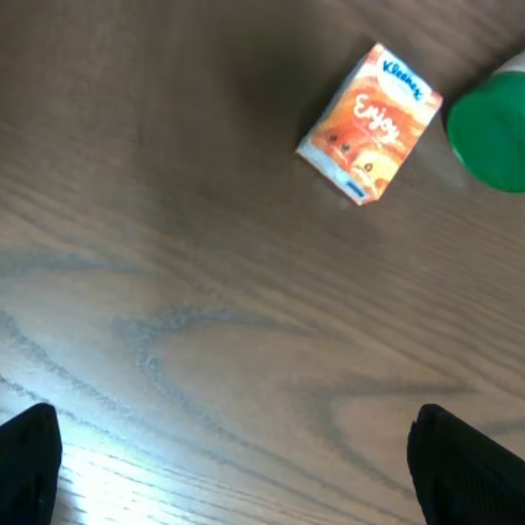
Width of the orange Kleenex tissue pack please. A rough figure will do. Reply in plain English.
Best guess: 51 mm.

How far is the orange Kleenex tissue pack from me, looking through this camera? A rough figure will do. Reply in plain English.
Maybe 254 mm.

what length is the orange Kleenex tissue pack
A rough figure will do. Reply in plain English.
I'd say 74 mm.

